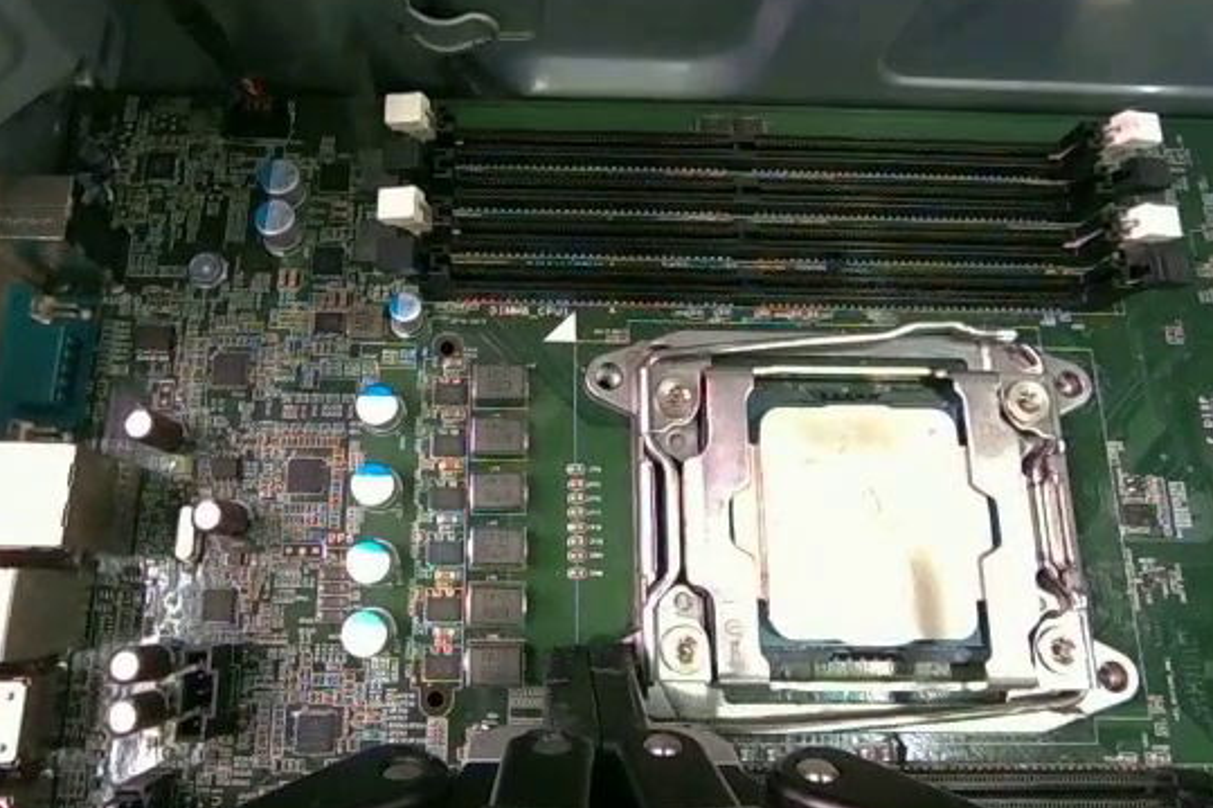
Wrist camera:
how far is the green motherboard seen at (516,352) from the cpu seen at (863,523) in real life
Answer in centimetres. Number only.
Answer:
7.4
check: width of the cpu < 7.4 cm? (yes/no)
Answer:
Yes.
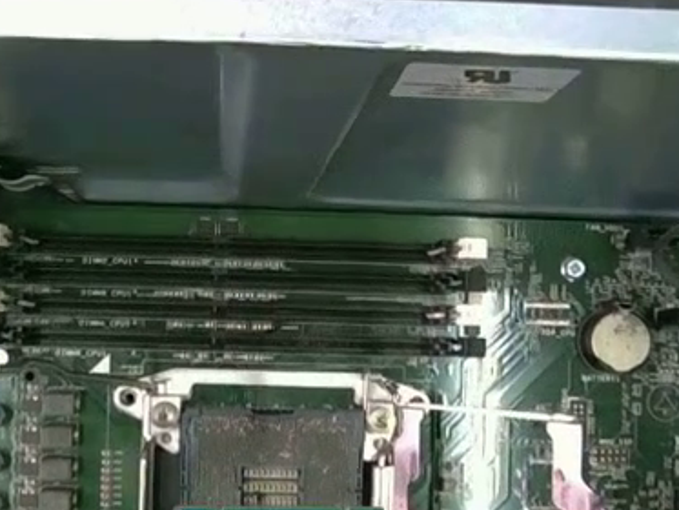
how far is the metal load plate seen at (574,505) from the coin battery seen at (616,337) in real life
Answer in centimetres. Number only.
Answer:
7.5
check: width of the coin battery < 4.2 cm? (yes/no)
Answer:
Yes.
